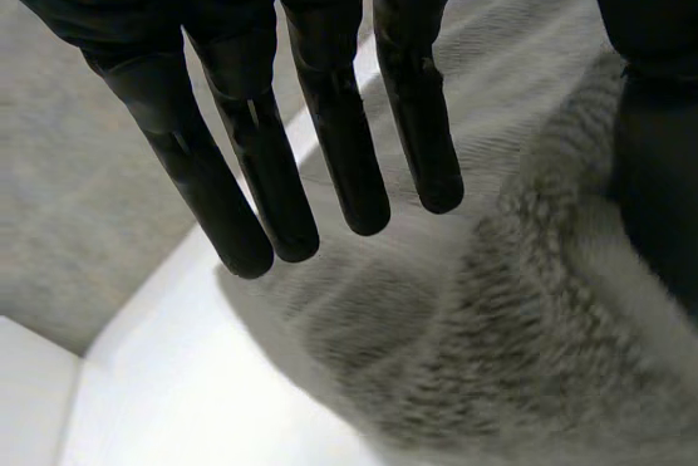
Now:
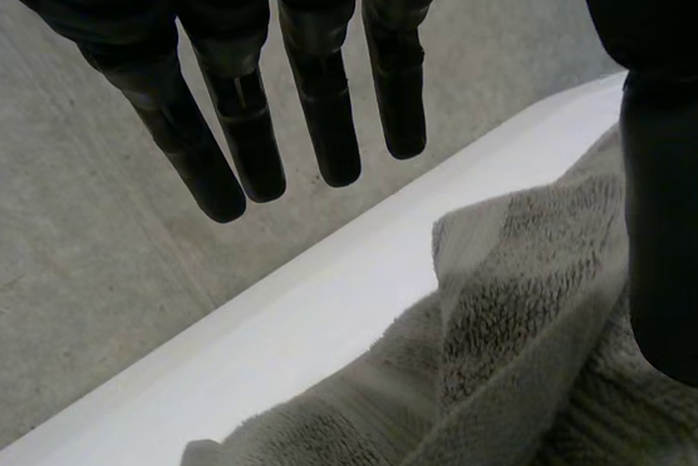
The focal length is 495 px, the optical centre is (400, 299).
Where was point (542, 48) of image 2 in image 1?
out of view
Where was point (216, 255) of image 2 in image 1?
out of view
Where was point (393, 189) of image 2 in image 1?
out of view
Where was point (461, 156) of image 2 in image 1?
out of view
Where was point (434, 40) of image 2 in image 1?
out of view
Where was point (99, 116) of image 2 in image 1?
out of view
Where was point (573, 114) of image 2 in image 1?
out of view
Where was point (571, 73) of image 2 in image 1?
out of view
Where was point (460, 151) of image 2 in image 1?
out of view
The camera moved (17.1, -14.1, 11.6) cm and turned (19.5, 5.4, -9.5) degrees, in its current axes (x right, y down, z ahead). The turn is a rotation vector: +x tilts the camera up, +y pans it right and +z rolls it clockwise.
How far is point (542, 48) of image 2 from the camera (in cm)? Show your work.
In image 1: out of view, so can't triangulate
Depth ~ 86.0 cm
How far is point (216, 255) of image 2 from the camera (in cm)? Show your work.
In image 1: out of view, so can't triangulate
Depth ~ 62.1 cm
